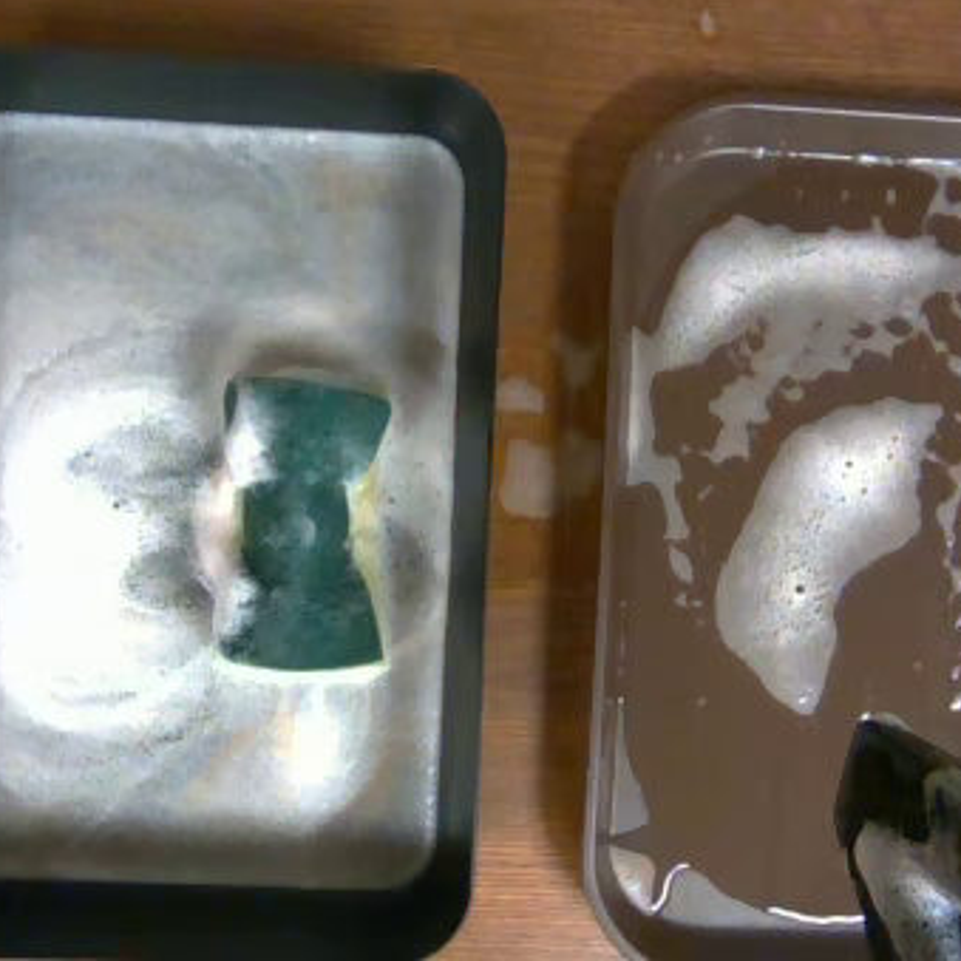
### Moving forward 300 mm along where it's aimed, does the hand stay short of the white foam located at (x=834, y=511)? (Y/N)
N

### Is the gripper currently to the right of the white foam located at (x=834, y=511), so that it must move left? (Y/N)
N

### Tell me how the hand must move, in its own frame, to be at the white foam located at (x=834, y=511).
right 156 mm; down 89 mm; forward 211 mm

